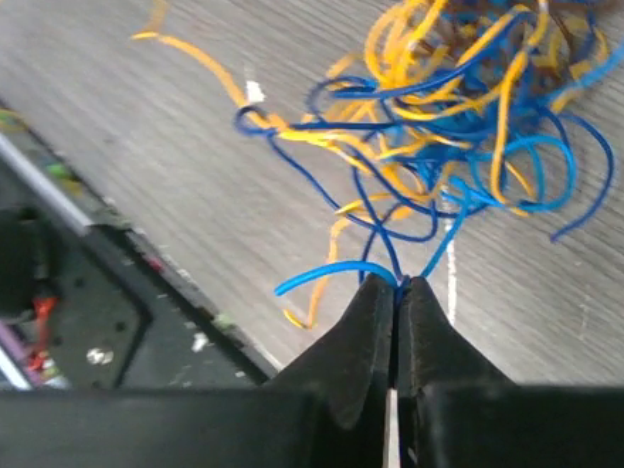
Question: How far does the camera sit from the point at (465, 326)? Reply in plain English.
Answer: About 23.0 centimeters from the camera.

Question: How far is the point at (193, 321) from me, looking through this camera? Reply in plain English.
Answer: The depth is 31.9 centimeters.

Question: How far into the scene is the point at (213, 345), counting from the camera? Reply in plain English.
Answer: Approximately 31.1 centimeters.

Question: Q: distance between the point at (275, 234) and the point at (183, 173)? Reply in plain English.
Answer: Roughly 6.7 centimeters in a straight line.

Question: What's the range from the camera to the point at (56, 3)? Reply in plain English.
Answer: Roughly 38.2 centimeters from the viewpoint.

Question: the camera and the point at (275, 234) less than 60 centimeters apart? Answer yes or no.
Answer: yes

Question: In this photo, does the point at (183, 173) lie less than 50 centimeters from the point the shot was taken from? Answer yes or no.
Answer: yes

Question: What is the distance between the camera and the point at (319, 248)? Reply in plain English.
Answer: Around 27.1 centimeters.

